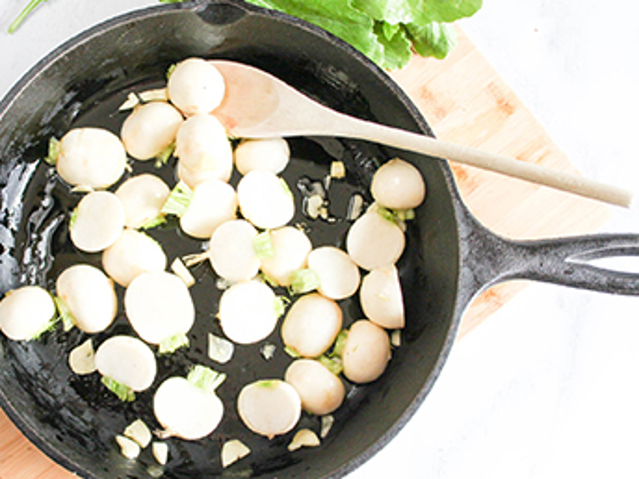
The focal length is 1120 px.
### What's the actual width across the turnip at (190, 403) in centimeters? Reply in plain English.
It measures about 4.4 centimeters.

### Tell me how long the wooden spoon handle at (485, 160) is, end to end. Measure in centimeters. Reply in plain English.
About 17.8 centimeters, I think.

